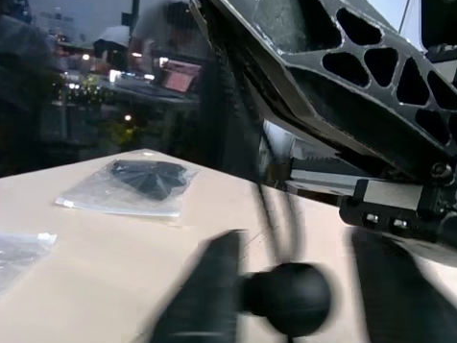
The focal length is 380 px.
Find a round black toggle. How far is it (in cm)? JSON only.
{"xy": [285, 299], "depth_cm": 9.4}
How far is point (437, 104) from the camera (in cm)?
8.6
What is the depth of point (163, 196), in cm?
61.1
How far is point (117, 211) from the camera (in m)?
0.54
